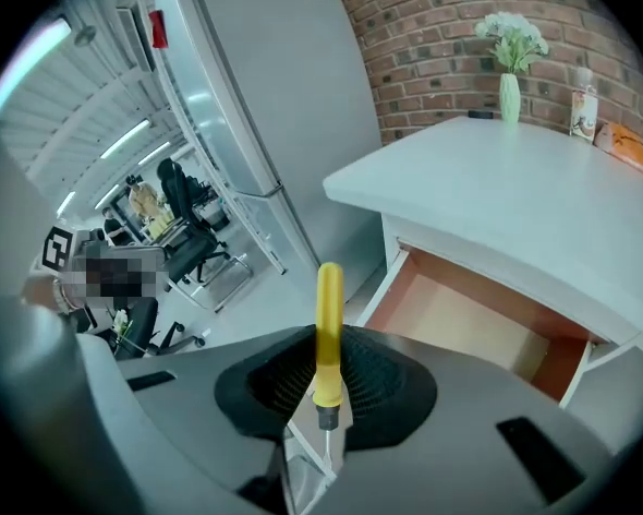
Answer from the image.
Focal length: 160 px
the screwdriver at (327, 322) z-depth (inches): 4
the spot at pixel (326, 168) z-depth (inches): 18
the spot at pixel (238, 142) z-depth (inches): 11
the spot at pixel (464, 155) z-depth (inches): 4
